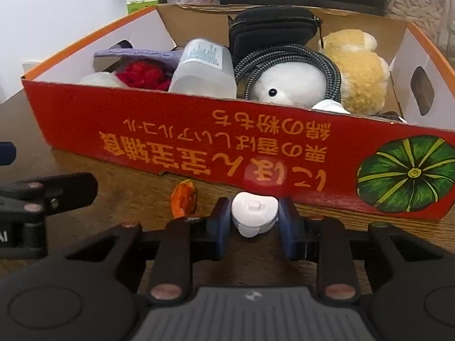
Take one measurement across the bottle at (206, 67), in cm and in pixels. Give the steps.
Real size ≈ 3.7 cm
Edge pixels: (178, 64), (233, 71)
Apparent size = √((233 - 178)² + (71 - 64)²) = 55 px
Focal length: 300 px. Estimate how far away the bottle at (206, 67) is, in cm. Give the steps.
Depth = focal length × real size / apparent size = 300 × 3.7 / 55 = 20.2 cm
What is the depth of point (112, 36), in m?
0.289
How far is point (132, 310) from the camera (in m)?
0.047
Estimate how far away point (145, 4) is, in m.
0.529
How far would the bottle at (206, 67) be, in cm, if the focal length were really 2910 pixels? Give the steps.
Depth = focal length × real size / apparent size = 2910 × 3.7 / 55 = 195.8 cm
